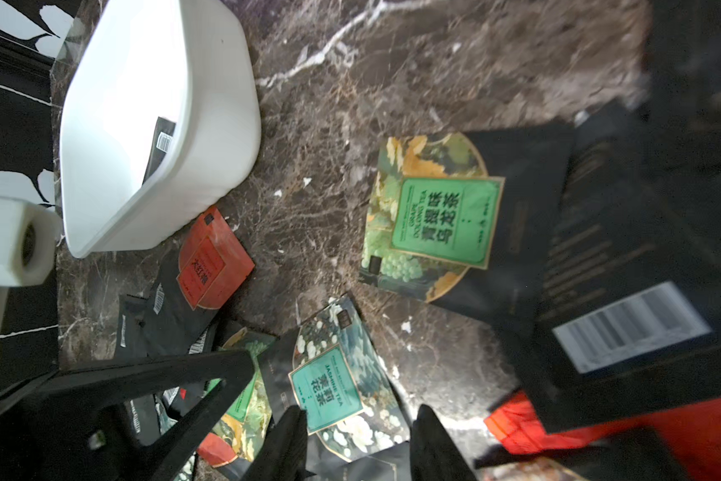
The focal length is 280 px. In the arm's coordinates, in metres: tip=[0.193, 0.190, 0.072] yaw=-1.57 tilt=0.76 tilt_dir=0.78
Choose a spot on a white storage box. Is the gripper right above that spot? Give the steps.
White storage box: at (183, 65)
Where the gripper would land: (423, 363)
Error right in the image ≈ -0.112 m
Error up in the image ≈ 0.150 m
Image right, in the arm's axes = (cos(yaw), sin(yaw)) = (cos(-1.57), sin(-1.57)) = (0.001, -1.000)
Image up, in the arm's axes = (-sin(yaw), cos(yaw)) = (1.000, 0.001)
Move = error right × image right + error up × image up = -0.112 × (0.001, -1.000) + 0.150 × (1.000, 0.001) = (0.150, 0.112) m
Target = tip + move = (0.193, 0.190) + (0.150, 0.112) = (0.343, 0.302) m
Distance to move = √(0.150² + 0.112²) = 0.187 m
Lined up (within 0.02 m)? 0.187 ≥ 0.02, so no
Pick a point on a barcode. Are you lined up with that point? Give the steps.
Barcode: at (654, 319)
Where the gripper would land: (423, 363)
Error right in the image ≈ 0.084 m
Error up in the image ≈ 0.031 m
Image right, in the arm's axes = (cos(yaw), sin(yaw)) = (cos(-1.57), sin(-1.57)) = (0.001, -1.000)
Image up, in the arm's axes = (-sin(yaw), cos(yaw)) = (1.000, 0.001)
Move = error right × image right + error up × image up = 0.084 × (0.001, -1.000) + 0.031 × (1.000, 0.001) = (0.031, -0.084) m
Target = tip + move = (0.193, 0.190) + (0.031, -0.084) = (0.224, 0.106) m
Distance to move = √(0.031² + (-0.084)²) = 0.090 m
Lined up (within 0.02 m)? 0.090 ≥ 0.02, so no
